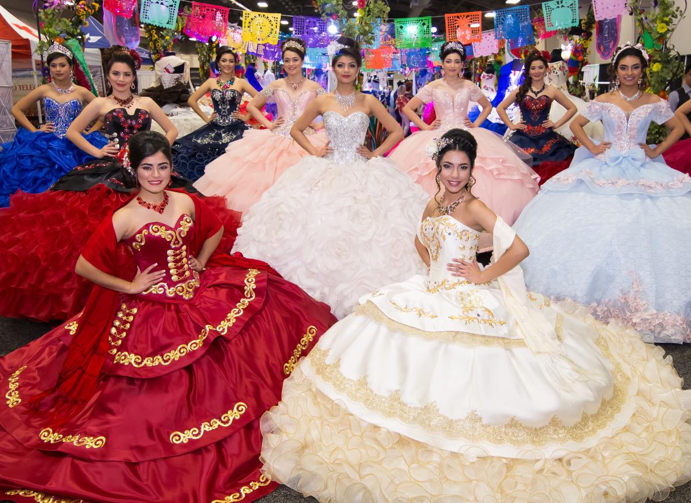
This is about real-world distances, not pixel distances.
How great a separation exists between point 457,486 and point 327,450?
0.58m

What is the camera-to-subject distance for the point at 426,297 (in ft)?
9.25

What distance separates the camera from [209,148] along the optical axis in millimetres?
7435

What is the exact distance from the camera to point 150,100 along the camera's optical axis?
536 cm

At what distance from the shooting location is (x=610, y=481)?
7.76ft

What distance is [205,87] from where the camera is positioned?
7783 mm

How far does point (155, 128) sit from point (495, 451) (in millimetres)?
6619

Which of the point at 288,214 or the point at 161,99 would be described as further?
the point at 161,99

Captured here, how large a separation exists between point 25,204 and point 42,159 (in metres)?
1.04

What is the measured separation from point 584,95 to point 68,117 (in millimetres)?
8303

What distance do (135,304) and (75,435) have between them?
0.65 m

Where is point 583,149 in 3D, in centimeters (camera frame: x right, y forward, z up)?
(220, 515, 95)

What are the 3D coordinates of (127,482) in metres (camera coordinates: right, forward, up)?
(-0.93, 2.67, -0.99)

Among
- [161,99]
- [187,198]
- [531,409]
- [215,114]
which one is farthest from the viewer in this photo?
[161,99]

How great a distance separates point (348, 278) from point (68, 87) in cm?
424

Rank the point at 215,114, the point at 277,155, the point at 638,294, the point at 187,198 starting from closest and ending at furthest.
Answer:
1. the point at 187,198
2. the point at 638,294
3. the point at 277,155
4. the point at 215,114

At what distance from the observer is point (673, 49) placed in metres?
6.21

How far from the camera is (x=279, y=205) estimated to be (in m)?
4.64

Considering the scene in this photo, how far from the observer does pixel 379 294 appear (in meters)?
2.92

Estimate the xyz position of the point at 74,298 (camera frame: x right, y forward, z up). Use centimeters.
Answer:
(-160, 361, -27)

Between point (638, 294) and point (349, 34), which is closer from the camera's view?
point (638, 294)

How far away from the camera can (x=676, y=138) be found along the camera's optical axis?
4.99 meters

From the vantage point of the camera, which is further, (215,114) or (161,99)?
(161,99)
